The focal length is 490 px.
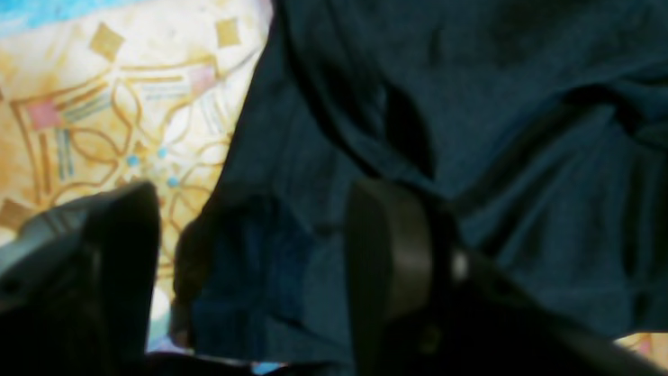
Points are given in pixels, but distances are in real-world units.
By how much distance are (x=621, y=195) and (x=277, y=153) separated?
13.9 centimetres

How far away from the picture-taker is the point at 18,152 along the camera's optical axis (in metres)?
0.117

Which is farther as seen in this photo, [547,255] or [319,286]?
[547,255]

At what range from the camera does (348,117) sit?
147 millimetres

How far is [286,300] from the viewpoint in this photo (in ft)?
0.459

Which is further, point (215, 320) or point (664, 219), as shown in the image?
point (664, 219)

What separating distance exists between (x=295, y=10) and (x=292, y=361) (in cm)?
10.7

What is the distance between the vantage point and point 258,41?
0.150 meters

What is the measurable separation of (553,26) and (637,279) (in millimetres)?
103

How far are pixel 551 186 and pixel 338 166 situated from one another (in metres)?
0.082

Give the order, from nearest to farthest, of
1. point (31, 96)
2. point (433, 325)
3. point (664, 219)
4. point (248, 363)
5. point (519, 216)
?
point (433, 325), point (31, 96), point (248, 363), point (519, 216), point (664, 219)

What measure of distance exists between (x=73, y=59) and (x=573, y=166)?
16.7cm

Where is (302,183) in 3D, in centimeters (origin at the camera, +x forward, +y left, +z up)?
(14.1, 0.9, 0.1)

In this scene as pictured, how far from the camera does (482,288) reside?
0.251 ft

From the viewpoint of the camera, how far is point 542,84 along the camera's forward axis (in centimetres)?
17.4

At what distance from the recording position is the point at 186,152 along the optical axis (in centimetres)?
13.9

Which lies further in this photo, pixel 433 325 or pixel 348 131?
pixel 348 131

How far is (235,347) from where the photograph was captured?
141mm

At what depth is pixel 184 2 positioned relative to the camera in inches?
5.50

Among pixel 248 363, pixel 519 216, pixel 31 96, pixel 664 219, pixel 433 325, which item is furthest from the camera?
pixel 664 219

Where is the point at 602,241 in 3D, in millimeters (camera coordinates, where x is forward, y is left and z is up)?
(196, -99, -21)

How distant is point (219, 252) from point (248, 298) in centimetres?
1.6

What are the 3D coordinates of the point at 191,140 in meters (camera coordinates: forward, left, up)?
(0.140, 0.041, 0.014)
